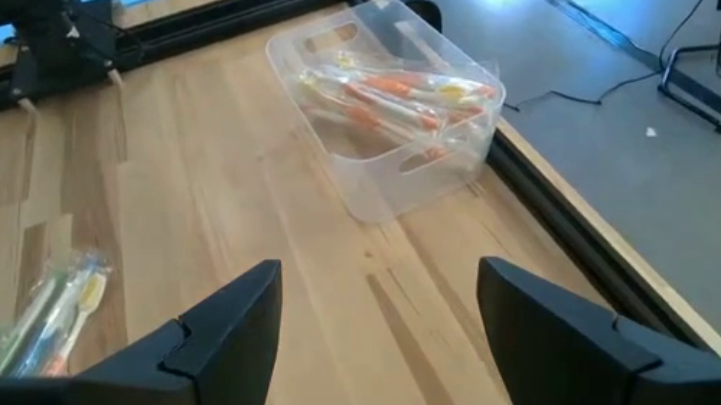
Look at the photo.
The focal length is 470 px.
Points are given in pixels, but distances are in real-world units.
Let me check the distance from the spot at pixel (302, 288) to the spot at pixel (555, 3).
roughly 224.7 centimeters
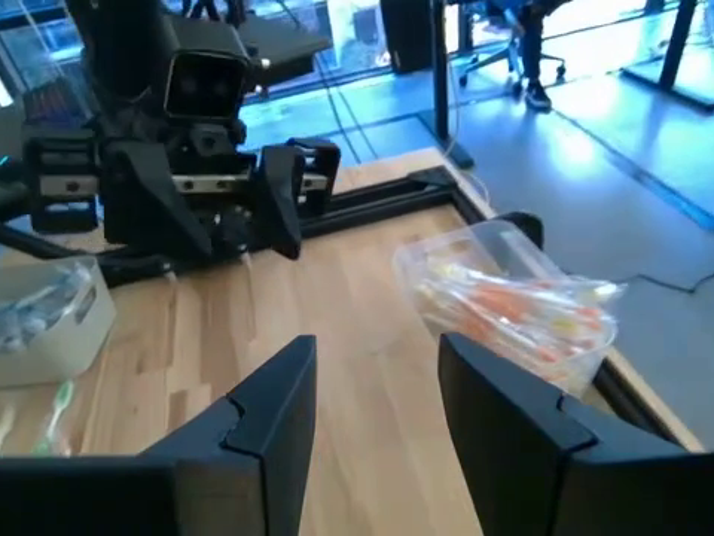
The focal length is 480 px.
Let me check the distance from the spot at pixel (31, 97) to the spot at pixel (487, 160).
roughly 200.9 centimeters
